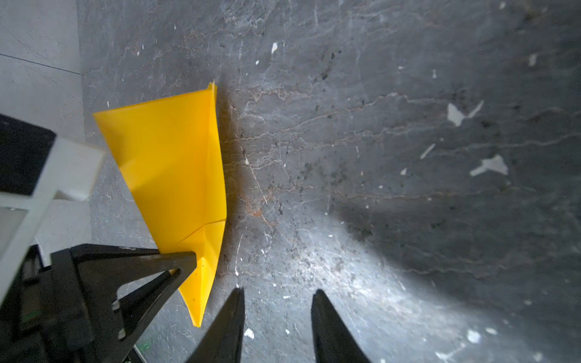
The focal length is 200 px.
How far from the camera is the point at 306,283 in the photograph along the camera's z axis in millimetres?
141

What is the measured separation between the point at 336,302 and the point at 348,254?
0.106 feet

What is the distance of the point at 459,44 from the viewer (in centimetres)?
8.7

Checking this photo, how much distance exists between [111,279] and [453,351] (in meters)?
0.187

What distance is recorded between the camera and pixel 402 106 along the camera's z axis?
10.0 cm

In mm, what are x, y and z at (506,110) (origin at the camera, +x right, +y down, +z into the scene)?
(91, -26, 81)

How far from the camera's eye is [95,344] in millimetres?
115

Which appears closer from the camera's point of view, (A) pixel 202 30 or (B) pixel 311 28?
(B) pixel 311 28

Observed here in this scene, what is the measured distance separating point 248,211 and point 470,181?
13.6 centimetres

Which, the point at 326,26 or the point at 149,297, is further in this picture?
the point at 149,297

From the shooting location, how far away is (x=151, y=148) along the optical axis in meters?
0.144

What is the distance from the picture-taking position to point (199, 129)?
6.37 inches

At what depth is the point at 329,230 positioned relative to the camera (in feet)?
0.420

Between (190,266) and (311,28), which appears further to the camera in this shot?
(190,266)

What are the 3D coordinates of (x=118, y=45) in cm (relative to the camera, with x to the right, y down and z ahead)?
(-22.3, -18.0, 28.6)

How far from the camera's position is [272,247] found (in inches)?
6.14

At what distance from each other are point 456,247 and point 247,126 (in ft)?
0.467

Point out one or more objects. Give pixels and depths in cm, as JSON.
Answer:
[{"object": "plane", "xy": [175, 163], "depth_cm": 15.5}]
